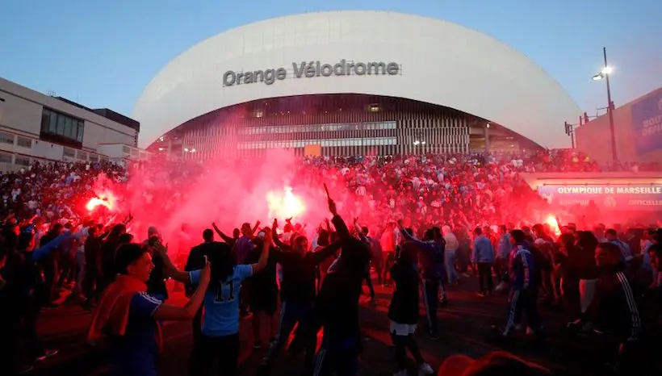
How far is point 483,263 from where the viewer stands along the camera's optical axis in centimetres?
883

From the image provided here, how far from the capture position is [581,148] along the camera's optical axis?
29422 mm

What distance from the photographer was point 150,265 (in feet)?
7.70

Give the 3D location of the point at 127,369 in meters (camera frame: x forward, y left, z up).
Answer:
(2.18, 1.26, -1.12)

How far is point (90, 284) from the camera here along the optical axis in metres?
7.27

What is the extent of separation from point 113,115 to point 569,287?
53940mm

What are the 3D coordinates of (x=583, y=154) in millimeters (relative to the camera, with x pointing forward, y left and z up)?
(24672, -17556, 2331)

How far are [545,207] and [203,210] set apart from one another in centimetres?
1549

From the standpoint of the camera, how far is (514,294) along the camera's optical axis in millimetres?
5395

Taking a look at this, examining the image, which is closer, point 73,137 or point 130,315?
point 130,315

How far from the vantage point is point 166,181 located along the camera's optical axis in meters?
20.5

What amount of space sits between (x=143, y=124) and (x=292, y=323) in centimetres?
5056

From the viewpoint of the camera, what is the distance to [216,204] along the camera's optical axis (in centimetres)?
1658

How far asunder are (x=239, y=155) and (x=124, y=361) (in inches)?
1496

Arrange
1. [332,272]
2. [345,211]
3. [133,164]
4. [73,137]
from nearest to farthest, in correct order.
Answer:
[332,272] < [345,211] < [133,164] < [73,137]

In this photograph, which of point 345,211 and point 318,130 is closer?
point 345,211

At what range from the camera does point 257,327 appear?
5121 mm

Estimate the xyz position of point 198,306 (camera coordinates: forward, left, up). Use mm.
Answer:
(2045, 766, -682)

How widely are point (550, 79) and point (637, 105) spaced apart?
26.2 m

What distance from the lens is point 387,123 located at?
3709cm

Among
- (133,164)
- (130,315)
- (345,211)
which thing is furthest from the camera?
(133,164)

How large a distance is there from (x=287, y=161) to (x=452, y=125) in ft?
68.6

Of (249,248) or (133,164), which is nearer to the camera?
(249,248)
